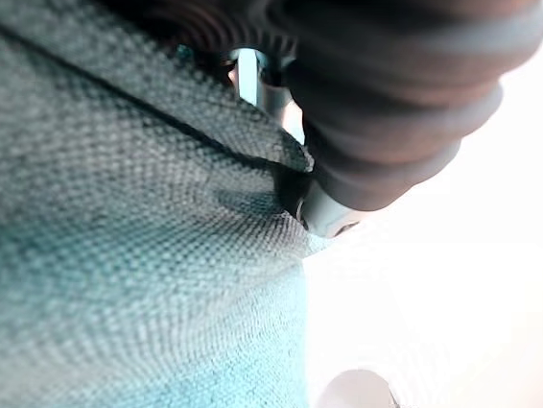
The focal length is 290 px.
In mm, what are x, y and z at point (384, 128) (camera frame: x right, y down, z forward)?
(25, -17, 64)

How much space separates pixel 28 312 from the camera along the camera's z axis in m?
0.061

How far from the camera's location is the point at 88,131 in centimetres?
6.5

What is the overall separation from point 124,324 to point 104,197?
3.2 cm

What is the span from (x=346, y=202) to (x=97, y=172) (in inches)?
2.48

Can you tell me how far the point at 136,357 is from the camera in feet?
0.256

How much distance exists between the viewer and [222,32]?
2.63 inches

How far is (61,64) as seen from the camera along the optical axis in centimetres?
5.8

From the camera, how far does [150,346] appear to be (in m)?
0.078

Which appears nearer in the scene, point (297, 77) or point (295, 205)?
point (297, 77)

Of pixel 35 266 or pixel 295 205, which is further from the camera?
pixel 295 205

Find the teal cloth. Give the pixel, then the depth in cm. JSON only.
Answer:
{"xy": [104, 261], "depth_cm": 7.0}

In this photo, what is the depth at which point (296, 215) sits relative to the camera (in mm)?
88

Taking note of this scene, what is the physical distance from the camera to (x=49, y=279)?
63 millimetres

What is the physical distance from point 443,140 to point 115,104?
0.075m

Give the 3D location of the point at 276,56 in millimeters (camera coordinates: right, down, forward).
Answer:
(1, -40, 79)

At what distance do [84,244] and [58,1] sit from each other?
4.9 cm

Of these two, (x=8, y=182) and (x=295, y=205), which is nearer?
(x=8, y=182)
